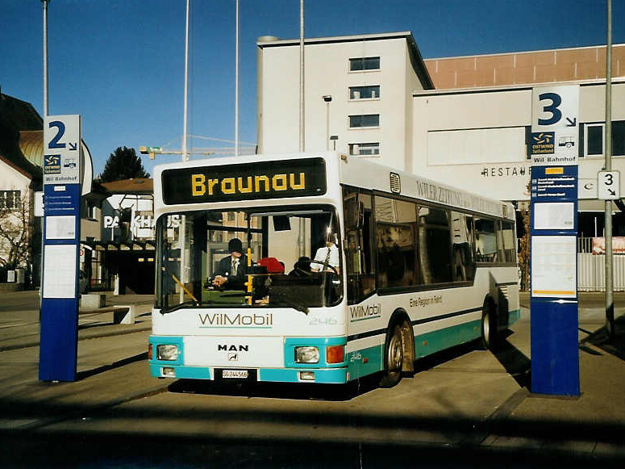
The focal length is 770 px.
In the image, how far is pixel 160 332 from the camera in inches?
383

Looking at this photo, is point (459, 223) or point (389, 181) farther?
point (459, 223)

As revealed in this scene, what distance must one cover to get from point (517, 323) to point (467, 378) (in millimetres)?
11938

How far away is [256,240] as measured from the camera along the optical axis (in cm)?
1012

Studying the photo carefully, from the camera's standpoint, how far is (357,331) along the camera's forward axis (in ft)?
30.7

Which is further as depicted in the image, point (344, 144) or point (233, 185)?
point (344, 144)

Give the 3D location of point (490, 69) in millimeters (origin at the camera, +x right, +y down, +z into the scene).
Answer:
(16253, -15003, 70429)

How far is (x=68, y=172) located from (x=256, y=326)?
4189 mm

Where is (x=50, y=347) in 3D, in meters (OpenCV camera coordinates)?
(-3.90, 1.68, 11.54)

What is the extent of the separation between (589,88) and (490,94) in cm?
531

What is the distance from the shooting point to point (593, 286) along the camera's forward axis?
41397mm

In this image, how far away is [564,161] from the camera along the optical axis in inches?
390

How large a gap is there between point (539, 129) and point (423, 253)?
273 centimetres

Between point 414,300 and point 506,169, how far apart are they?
33186 millimetres

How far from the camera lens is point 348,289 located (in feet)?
29.8

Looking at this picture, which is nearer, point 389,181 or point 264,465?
point 264,465

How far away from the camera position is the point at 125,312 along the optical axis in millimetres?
23660

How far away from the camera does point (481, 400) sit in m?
9.86

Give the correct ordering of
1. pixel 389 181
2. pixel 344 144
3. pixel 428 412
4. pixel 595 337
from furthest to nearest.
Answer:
1. pixel 344 144
2. pixel 595 337
3. pixel 389 181
4. pixel 428 412

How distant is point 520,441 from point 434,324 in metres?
4.75

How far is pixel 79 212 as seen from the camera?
37.2 ft

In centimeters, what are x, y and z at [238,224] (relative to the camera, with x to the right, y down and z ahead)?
(-97, -14, 1013)

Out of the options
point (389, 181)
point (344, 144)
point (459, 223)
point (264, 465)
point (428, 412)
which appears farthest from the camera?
point (344, 144)
